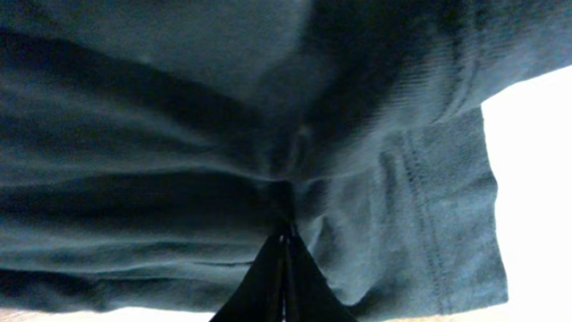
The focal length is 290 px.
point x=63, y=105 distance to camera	0.092 meters
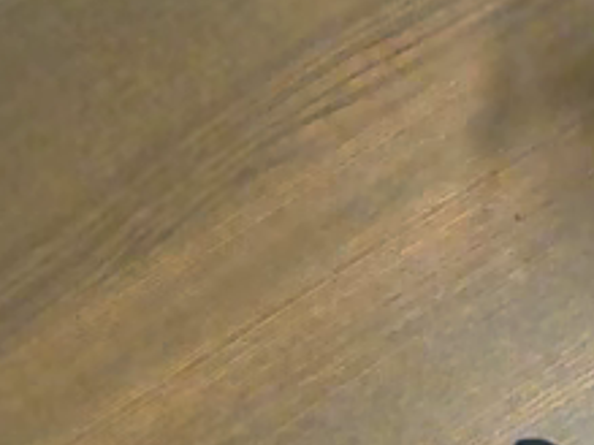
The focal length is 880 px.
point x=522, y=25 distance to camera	0.496 meters
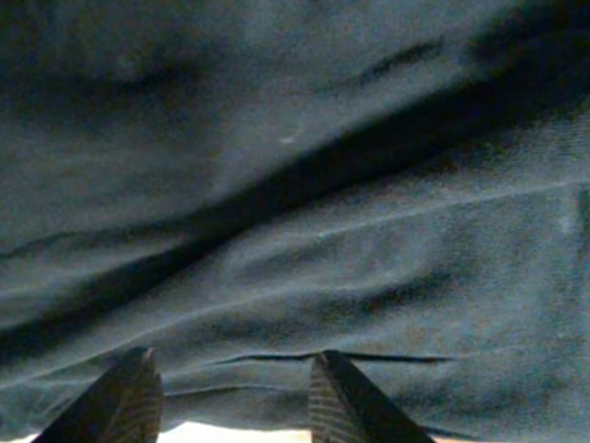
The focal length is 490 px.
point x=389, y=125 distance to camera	0.134 meters
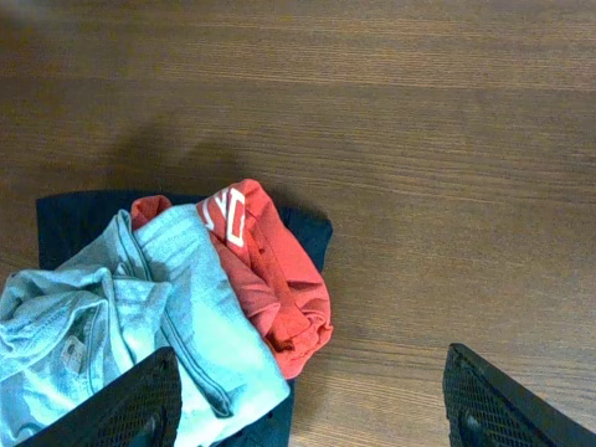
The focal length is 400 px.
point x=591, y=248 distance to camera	0.328 meters
